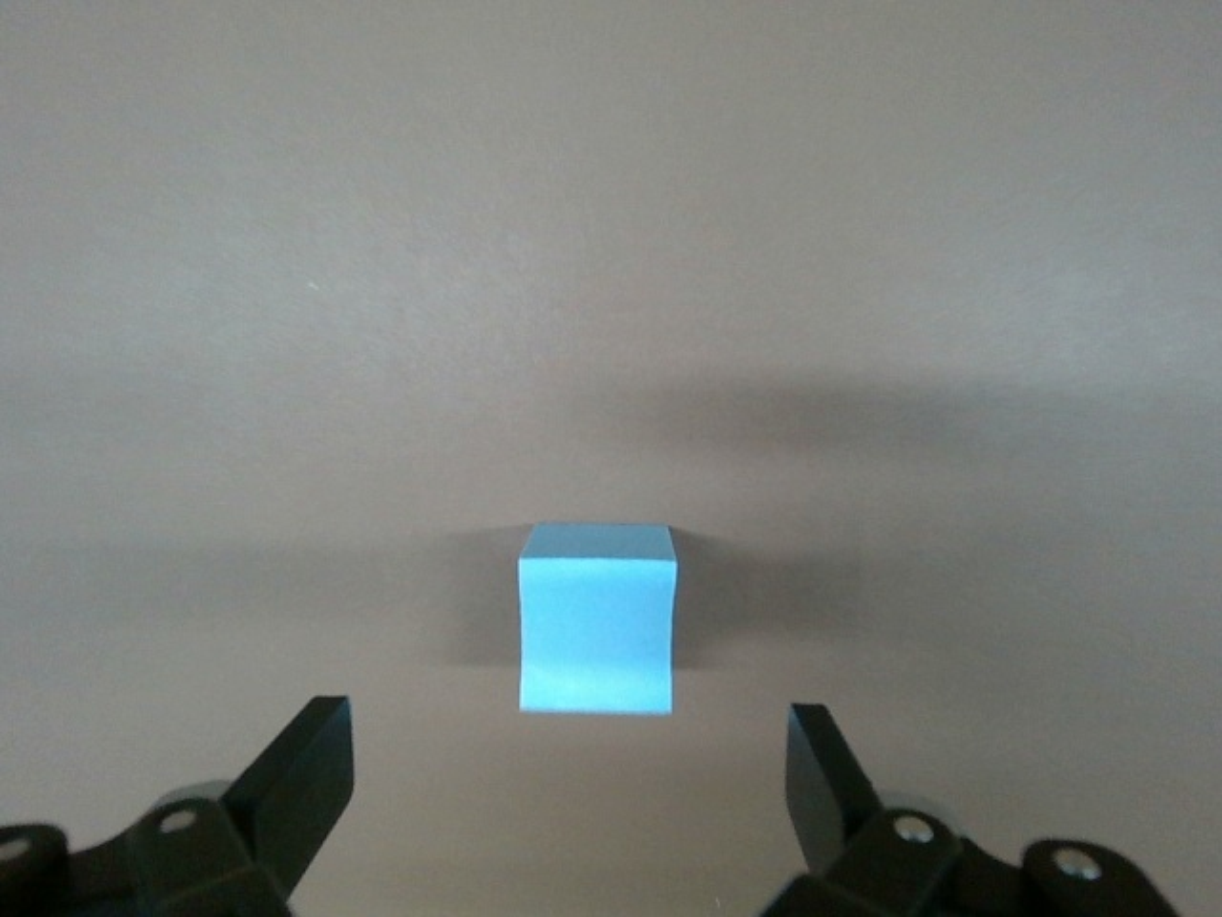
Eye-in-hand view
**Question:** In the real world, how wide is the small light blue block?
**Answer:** The small light blue block: about 5.6 cm.

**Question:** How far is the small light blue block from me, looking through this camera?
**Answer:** Roughly 27.4 cm from the viewpoint.

